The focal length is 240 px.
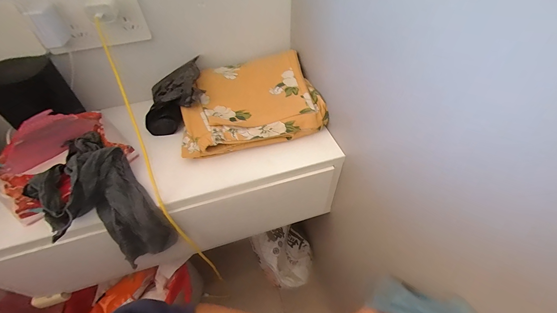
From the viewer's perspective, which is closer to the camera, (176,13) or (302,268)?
(176,13)

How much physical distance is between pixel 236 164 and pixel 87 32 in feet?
1.090

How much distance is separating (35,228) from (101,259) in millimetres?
111

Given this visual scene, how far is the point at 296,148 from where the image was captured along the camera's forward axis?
1.404ft

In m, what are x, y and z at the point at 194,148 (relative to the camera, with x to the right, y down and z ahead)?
(-0.145, -0.013, 0.407)

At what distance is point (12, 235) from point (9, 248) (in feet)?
0.054

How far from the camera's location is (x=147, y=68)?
1.672ft

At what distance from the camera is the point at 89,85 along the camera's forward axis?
0.485 meters

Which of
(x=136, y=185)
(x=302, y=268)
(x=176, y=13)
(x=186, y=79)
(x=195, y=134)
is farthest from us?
(x=302, y=268)

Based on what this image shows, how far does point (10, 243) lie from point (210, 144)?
11.55 inches

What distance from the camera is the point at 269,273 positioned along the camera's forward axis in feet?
2.380

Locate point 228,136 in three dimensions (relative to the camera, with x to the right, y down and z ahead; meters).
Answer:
(-0.084, -0.033, 0.395)

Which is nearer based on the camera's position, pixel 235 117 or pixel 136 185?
pixel 136 185

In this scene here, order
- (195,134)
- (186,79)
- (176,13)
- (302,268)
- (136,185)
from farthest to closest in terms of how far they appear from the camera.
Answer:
(302,268), (176,13), (186,79), (195,134), (136,185)

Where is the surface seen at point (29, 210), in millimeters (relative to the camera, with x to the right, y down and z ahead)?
(-349, 76, 332)

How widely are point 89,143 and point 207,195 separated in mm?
211

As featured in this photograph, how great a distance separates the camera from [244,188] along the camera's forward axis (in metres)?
0.387

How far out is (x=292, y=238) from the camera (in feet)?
2.579

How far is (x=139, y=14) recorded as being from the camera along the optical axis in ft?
1.374

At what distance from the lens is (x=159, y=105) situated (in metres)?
0.431

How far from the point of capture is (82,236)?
34.7cm

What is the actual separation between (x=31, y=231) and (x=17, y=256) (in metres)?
0.046

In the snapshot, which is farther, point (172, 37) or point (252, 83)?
point (172, 37)
